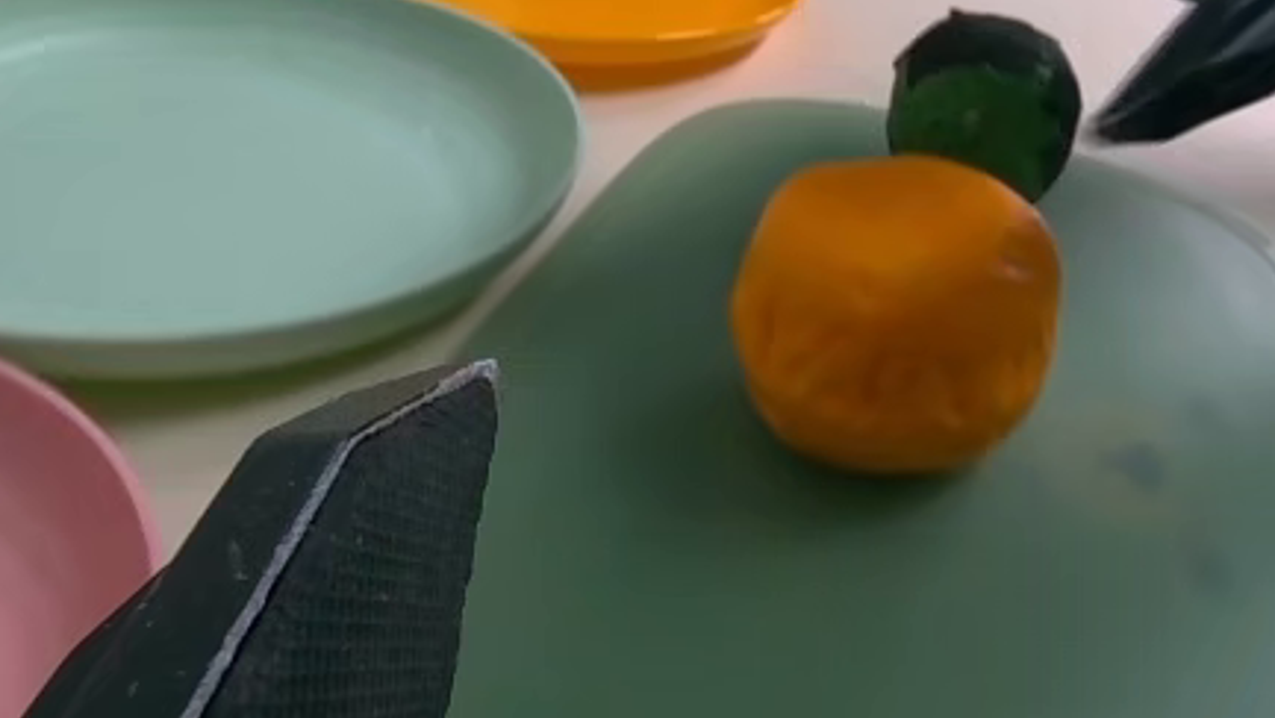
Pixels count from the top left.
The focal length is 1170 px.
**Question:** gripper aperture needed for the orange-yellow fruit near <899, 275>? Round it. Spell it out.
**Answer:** six centimetres

